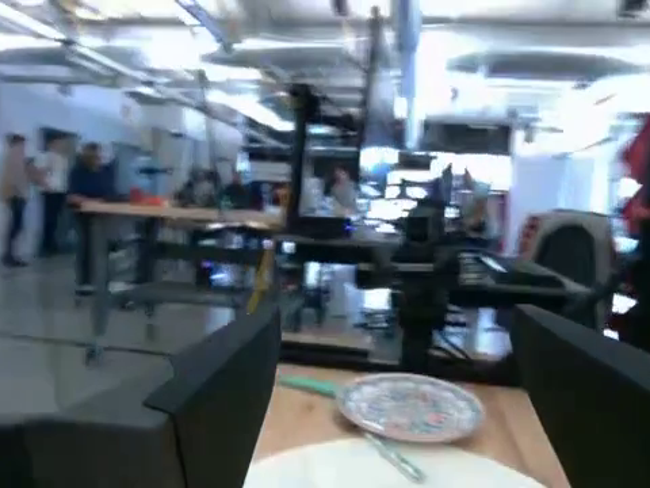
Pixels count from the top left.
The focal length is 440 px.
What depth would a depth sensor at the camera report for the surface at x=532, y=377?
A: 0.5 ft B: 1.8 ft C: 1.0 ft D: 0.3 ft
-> D
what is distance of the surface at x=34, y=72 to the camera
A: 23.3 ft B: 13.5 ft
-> B
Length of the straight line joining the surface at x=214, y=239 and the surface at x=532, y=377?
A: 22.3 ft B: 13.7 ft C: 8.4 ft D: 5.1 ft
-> C
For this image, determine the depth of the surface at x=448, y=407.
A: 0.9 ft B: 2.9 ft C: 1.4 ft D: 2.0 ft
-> D
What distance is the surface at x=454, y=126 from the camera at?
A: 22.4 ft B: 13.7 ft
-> B
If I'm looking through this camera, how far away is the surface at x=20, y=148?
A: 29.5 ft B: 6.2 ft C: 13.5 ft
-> C
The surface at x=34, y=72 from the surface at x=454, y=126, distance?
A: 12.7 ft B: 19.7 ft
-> A
